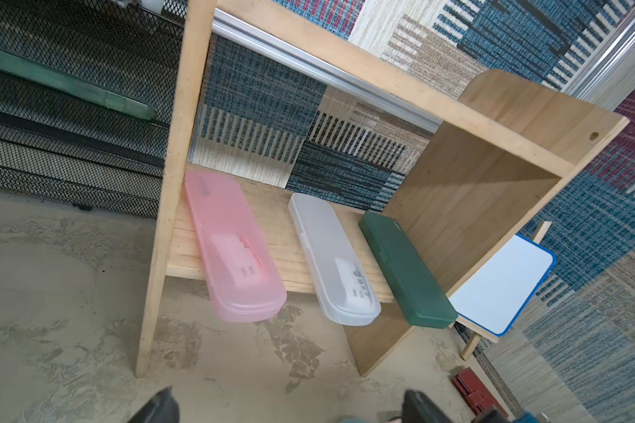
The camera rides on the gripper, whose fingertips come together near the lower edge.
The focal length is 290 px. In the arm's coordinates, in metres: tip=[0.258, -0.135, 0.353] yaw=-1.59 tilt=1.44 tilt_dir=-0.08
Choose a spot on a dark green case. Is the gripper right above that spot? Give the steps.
Dark green case: at (424, 304)
Spot straight below the gripper: below the image
Gap right in the image ≈ 0.222 m
Gap up in the image ≈ 0.206 m
Image right, in the arm's axes = (cos(yaw), sin(yaw)) = (cos(-1.59), sin(-1.59)) = (-0.019, -1.000)
Image up, in the arm's axes = (-sin(yaw), cos(yaw)) = (1.000, -0.019)
Move = gap right × image right + gap up × image up = 0.222 × (-0.019, -1.000) + 0.206 × (1.000, -0.019) = (0.202, -0.226) m
New position = tip + move = (0.258, -0.135) + (0.202, -0.226) = (0.460, -0.361) m
Distance to move = √(0.202² + (-0.226)²) = 0.303 m
Lined up (within 0.02 m)? 0.303 ≥ 0.02, so no
